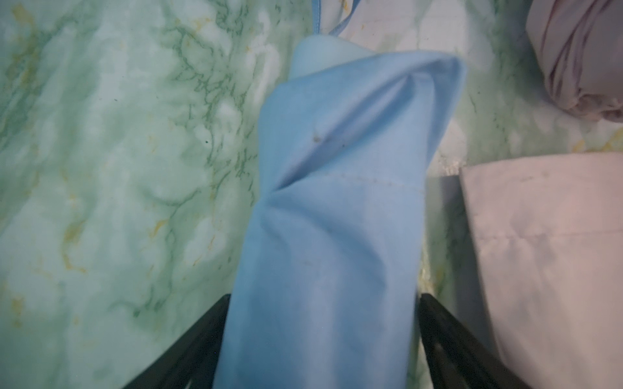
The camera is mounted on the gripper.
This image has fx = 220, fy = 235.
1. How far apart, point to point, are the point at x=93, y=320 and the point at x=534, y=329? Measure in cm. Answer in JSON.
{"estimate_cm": 17.4}
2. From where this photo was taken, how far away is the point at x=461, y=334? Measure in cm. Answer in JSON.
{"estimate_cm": 6.7}
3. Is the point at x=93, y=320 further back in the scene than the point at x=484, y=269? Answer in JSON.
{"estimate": true}
